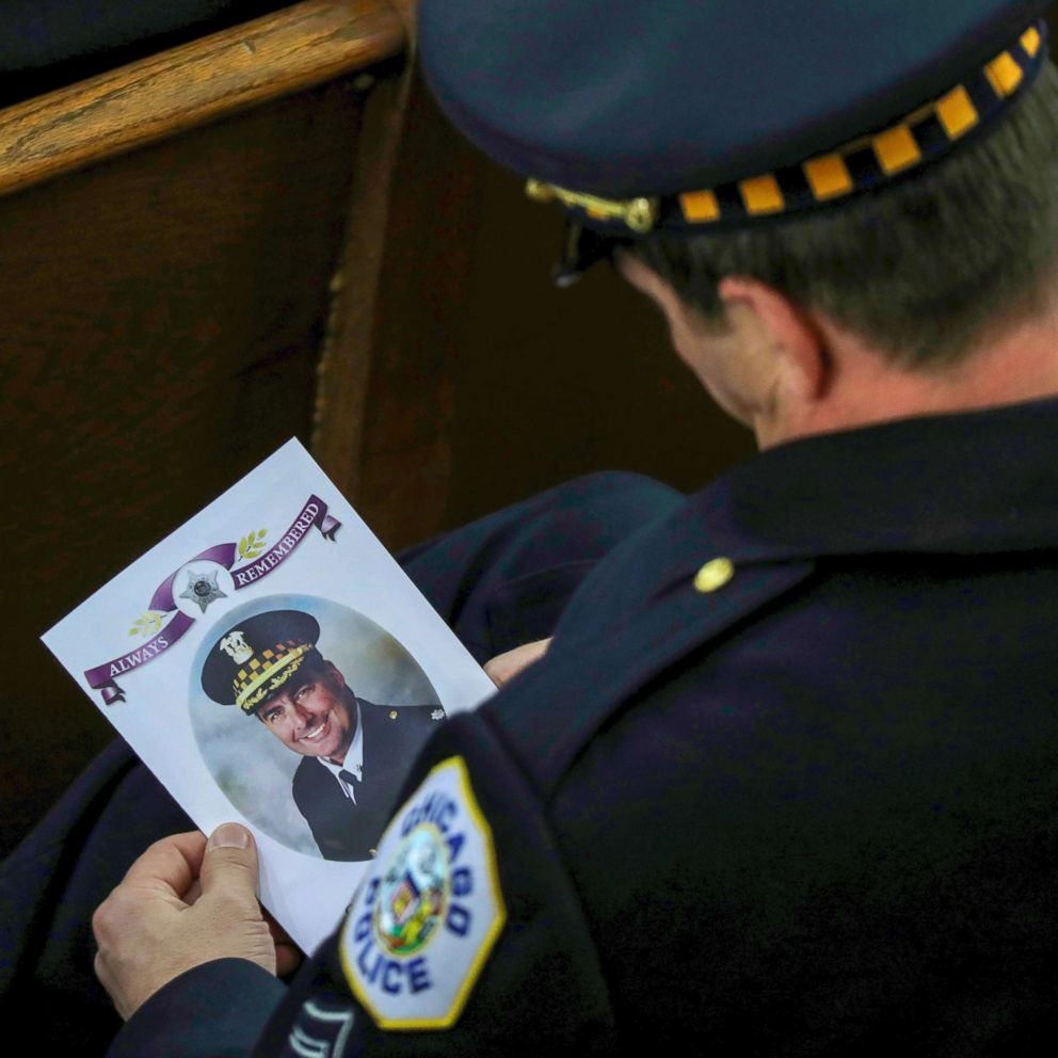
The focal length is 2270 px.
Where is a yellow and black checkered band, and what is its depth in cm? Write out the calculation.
Position in the image: (829, 165)
Opposite edges: (598, 229), (1042, 63)
Span in the image = √((1042 - 598)² + (229 - 63)²) = 474 px
Physical span ≈ 17.5 cm
Depth = focal length · physical span / span in the image = 2270 · 17.5 / 474 = 83.8 cm
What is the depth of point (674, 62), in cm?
85.5
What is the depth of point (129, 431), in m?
1.218
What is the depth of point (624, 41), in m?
0.869
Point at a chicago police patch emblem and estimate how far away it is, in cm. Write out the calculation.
Position in the image: (426, 909)
Opposite edges: (398, 1028), (460, 757)
Span in the image = √((460 - 398)² + (1028 - 757)²) = 278 px
Physical span ≈ 10.6 cm
Depth = focal length · physical span / span in the image = 2270 · 10.6 / 278 = 86.6 cm
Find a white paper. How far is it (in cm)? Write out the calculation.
Position in the image: (222, 594)
Opposite edges: (260, 466), (299, 944)
Span in the image = √((299 - 260)² + (944 - 466)²) = 480 px
Physical span ≈ 23.7 cm
Depth = focal length · physical span / span in the image = 2270 · 23.7 / 480 = 112.1 cm
